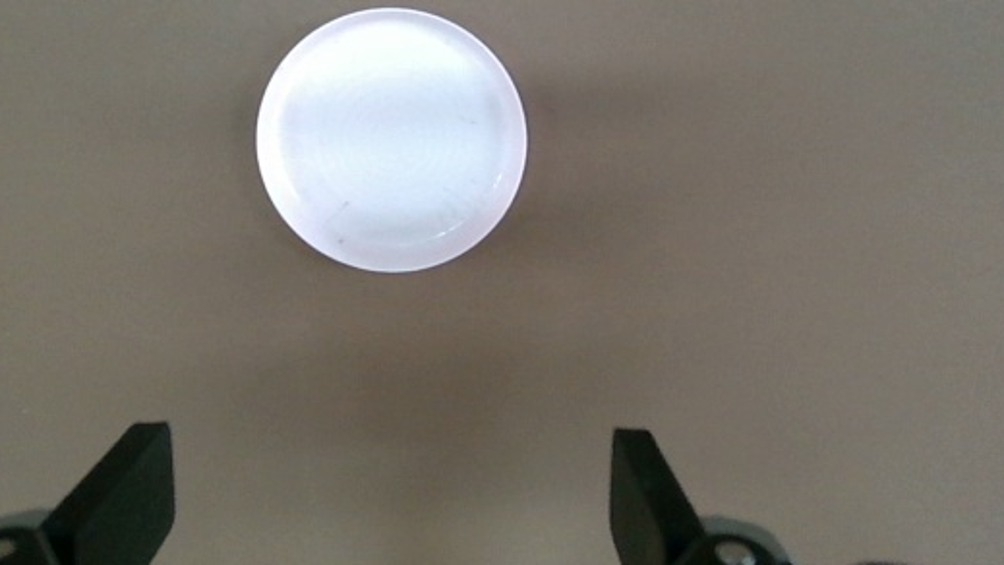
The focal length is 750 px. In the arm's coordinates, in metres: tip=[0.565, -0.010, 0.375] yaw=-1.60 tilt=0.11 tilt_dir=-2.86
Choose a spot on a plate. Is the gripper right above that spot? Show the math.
Plate: pixel (393, 140)
Spot straight below the gripper: (409, 143)
Gap right in the picture ~ -0.011 m
Gap up in the picture ~ 0.003 m
Picture right, in the arm's axes = (cos(yaw), sin(yaw)) = (cos(-1.60), sin(-1.60)) = (-0.029, -1.000)
Picture up, in the arm's axes = (-sin(yaw), cos(yaw)) = (1.000, -0.029)
Move = gap right * picture right + gap up * picture up = -0.011 * (-0.029, -1.000) + 0.003 * (1.000, -0.029) = (0.003, 0.011) m
Target = tip + move = (0.565, -0.010) + (0.003, 0.011) = (0.568, 0.001) m
Length of the move = sqrt(0.003**2 + 0.011**2) = 0.011 m
Lined up (within 0.02 m)? 0.011 < 0.02, so yes
